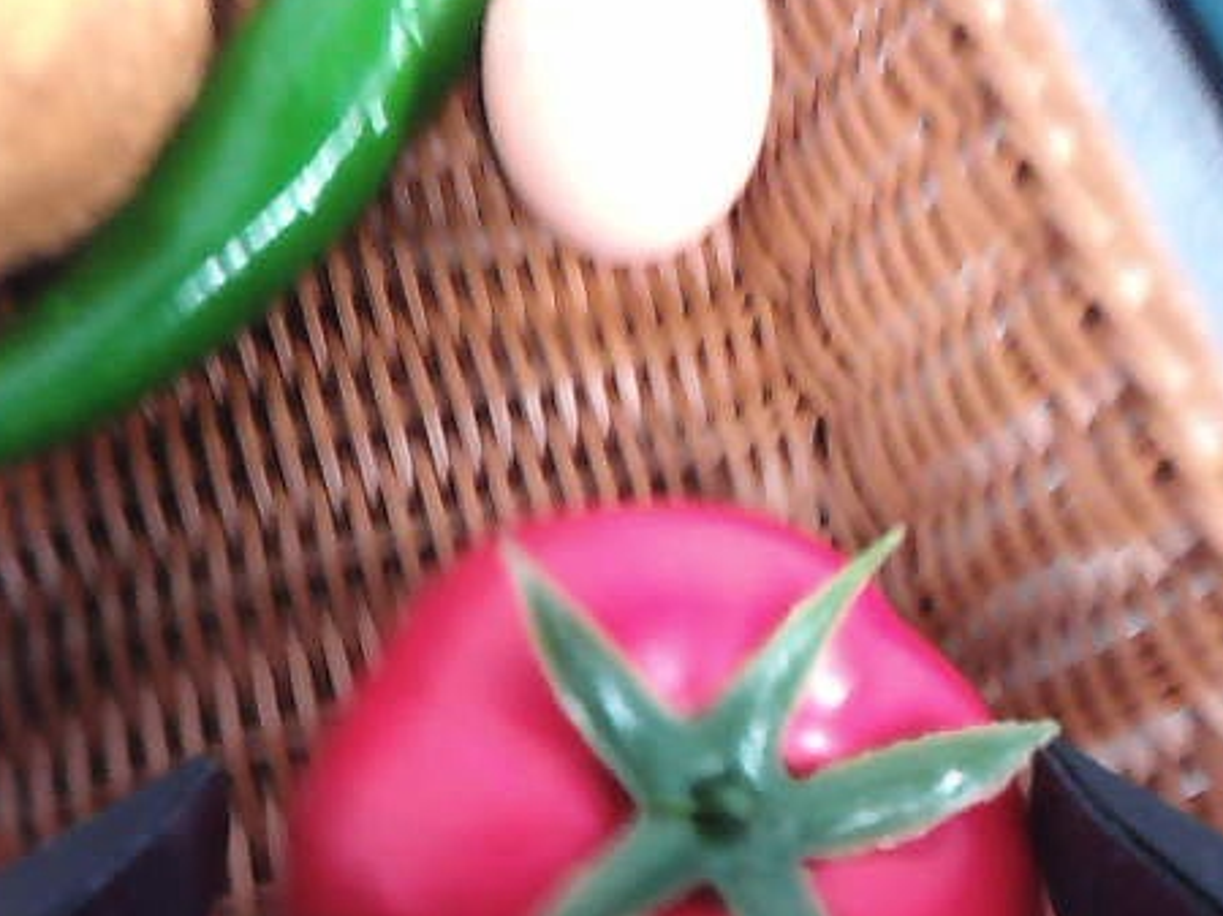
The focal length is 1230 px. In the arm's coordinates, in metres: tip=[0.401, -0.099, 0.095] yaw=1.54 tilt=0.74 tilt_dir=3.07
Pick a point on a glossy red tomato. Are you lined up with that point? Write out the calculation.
Glossy red tomato: pixel (669, 841)
Going straight down, the gripper lands at: (644, 784)
Gap right in the picture ≈ 0.002 m
Gap up in the picture ≈ -0.007 m
Picture right, in the arm's axes = (cos(yaw), sin(yaw)) = (cos(1.54), sin(1.54)) = (0.031, 1.000)
Picture up, in the arm's axes = (-sin(yaw), cos(yaw)) = (-1.000, 0.031)
Move = gap right × picture right + gap up × picture up = 0.002 × (0.031, 1.000) + (-0.007) × (-1.000, 0.031) = (0.007, 0.002) m
Target = tip + move = (0.401, -0.099) + (0.007, 0.002) = (0.408, -0.097) m
Length of the move = √(0.007² + 0.002²) = 0.007 m
Lined up (within 0.02 m)? 0.007 < 0.02, so yes
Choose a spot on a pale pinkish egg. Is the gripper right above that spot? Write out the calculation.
Pale pinkish egg: pixel (631, 58)
Going straight down, the gripper lands at: (644, 784)
Gap right in the picture ≈ 0.001 m
Gap up in the picture ≈ 0.104 m
Picture right, in the arm's axes = (cos(yaw), sin(yaw)) = (cos(1.54), sin(1.54)) = (0.031, 1.000)
Picture up, in the arm's axes = (-sin(yaw), cos(yaw)) = (-1.000, 0.031)
Move = gap right × picture right + gap up × picture up = 0.001 × (0.031, 1.000) + 0.104 × (-1.000, 0.031) = (-0.104, 0.004) m
Target = tip + move = (0.401, -0.099) + (-0.104, 0.004) = (0.297, -0.095) m
Length of the move = √((-0.104)² + 0.004²) = 0.104 m
Lined up (within 0.02 m)? 0.104 ≥ 0.02, so no
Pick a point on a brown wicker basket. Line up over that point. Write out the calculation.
Brown wicker basket: pixel (642, 381)
Going straight down, the gripper lands at: (644, 784)
Gap right in the picture ≈ 0.003 m
Gap up in the picture ≈ 0.074 m
Picture right, in the arm's axes = (cos(yaw), sin(yaw)) = (cos(1.54), sin(1.54)) = (0.031, 1.000)
Picture up, in the arm's axes = (-sin(yaw), cos(yaw)) = (-1.000, 0.031)
Move = gap right × picture right + gap up × picture up = 0.003 × (0.031, 1.000) + 0.074 × (-1.000, 0.031) = (-0.074, 0.005) m
Target = tip + move = (0.401, -0.099) + (-0.074, 0.005) = (0.327, -0.094) m
Length of the move = √((-0.074)² + 0.005²) = 0.074 m
Lined up to begin with (within 0.02 m)? 0.074 ≥ 0.02, so no
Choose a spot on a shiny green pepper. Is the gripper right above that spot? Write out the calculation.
Shiny green pepper: pixel (207, 186)
Going straight down, the gripper lands at: (644, 784)
Gap right in the picture ≈ -0.062 m
Gap up in the picture ≈ 0.090 m
Picture right, in the arm's axes = (cos(yaw), sin(yaw)) = (cos(1.54), sin(1.54)) = (0.031, 1.000)
Picture up, in the arm's axes = (-sin(yaw), cos(yaw)) = (-1.000, 0.031)
Move = gap right × picture right + gap up × picture up = -0.062 × (0.031, 1.000) + 0.090 × (-1.000, 0.031) = (-0.092, -0.059) m
Target = tip + move = (0.401, -0.099) + (-0.092, -0.059) = (0.309, -0.158) m
Length of the move = √((-0.092)² + (-0.059)²) = 0.109 m
Lined up (within 0.02 m)? 0.109 ≥ 0.02, so no
